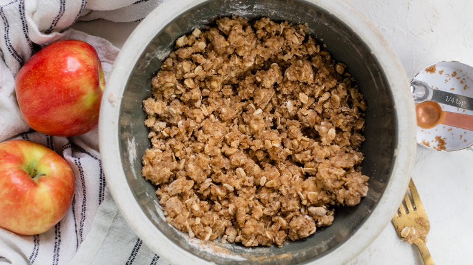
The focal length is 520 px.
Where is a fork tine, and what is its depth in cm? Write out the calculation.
Pixel: (415, 196)
Edge pixels: (410, 178), (422, 210)
Size in the image = sqrt((422 - 410)^2 + (210 - 178)^2) = 34 px
True size ≈ 2.8 cm
Distance from the camera = focal length * true size / size in the image = 520 * 2.8 / 34 = 42.8 cm
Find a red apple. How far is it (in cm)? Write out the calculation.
Pixel: (61, 89)
Edge pixels: (49, 134), (74, 40)
Size in the image = sqrt((74 - 49)^2 + (134 - 40)^2) = 97 px
True size ≈ 7.3 cm
Distance from the camera = focal length * true size / size in the image = 520 * 7.3 / 97 = 39.1 cm
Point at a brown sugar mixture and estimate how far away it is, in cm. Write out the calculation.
Pixel: (253, 133)
Edge pixels: (216, 20), (289, 238)
Size in the image = sqrt((289 - 216)^2 + (238 - 20)^2) = 230 px
True size ≈ 16.9 cm
Distance from the camera = focal length * true size / size in the image = 520 * 16.9 / 230 = 38.2 cm
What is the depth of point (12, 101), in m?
0.408
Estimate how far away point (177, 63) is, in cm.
37.6
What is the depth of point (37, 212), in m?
0.386
